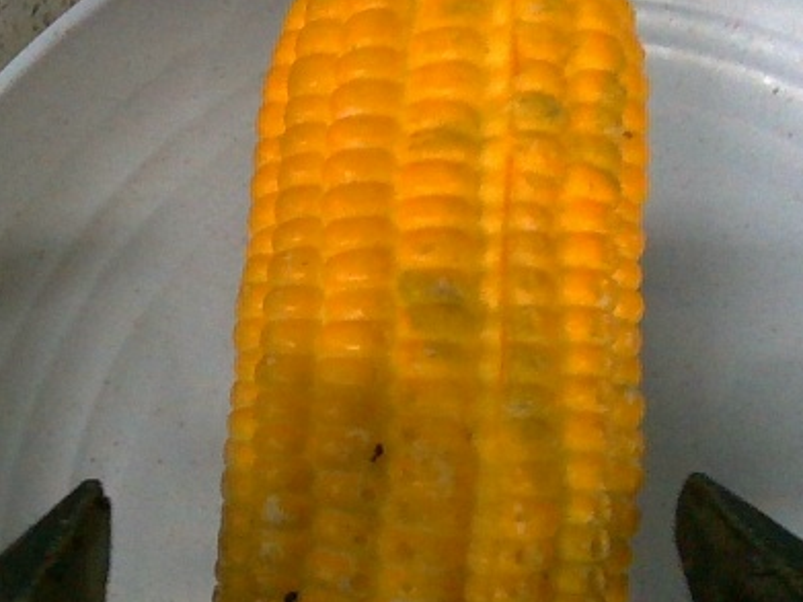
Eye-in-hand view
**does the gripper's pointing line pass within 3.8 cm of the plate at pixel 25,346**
No

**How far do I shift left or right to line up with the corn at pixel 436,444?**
Right: 0.4 cm

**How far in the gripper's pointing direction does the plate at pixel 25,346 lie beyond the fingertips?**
~2.9 cm

